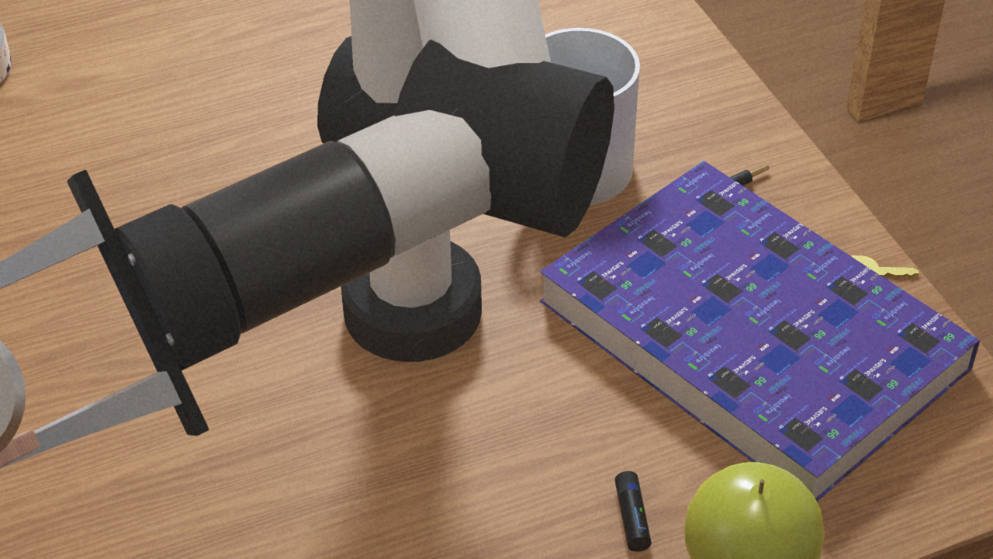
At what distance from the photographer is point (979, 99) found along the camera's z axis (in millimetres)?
2788

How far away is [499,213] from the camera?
0.737 meters

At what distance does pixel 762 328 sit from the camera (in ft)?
3.656

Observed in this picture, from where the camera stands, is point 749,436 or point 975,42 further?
point 975,42

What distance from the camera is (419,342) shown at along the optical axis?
1.117 m

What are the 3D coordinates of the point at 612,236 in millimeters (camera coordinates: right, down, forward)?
(78, -29, 1174)

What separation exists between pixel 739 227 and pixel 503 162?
0.491 metres

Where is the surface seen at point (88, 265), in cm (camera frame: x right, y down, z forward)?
(-28.1, -1.0, 119.9)

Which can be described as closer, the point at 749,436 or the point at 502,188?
the point at 502,188

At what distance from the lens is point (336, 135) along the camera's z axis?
3.360 feet

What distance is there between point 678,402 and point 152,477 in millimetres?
331

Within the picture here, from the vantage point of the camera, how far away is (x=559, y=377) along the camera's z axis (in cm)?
112.4

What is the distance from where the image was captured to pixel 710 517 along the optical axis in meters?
0.969

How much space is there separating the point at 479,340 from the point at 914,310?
28.2 cm

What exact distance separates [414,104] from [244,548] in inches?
15.75

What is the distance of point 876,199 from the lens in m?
2.624
